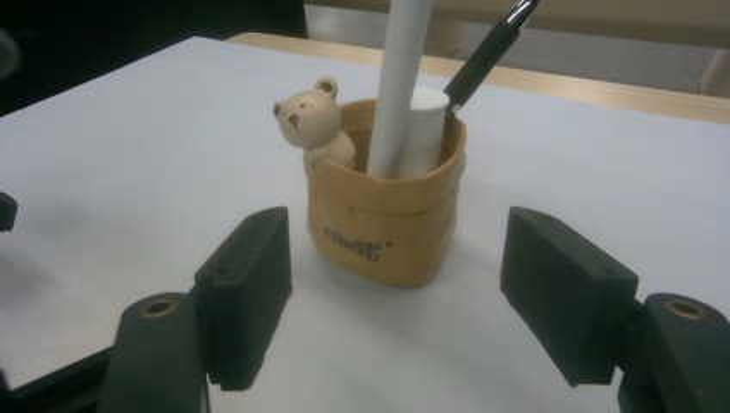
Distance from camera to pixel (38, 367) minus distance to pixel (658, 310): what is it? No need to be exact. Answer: ~0.13 m.
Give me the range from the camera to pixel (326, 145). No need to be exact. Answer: ~0.16 m.
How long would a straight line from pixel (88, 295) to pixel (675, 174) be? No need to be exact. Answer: ~0.39 m.
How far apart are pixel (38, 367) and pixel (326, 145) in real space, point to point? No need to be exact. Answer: ~0.19 m.
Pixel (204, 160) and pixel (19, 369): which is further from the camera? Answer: Pixel (204, 160).
